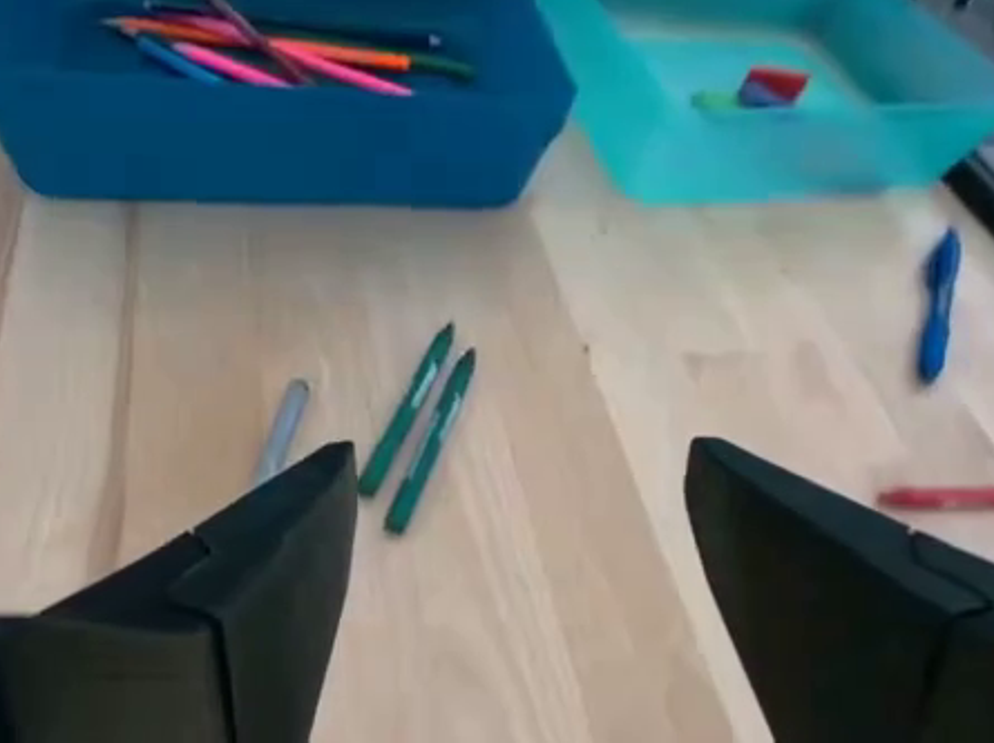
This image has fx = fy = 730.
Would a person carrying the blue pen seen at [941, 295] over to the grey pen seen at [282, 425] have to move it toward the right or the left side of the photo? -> left
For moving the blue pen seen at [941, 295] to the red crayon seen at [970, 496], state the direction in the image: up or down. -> down
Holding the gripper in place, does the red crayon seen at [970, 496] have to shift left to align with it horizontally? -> yes
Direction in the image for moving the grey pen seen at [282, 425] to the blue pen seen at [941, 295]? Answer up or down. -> up
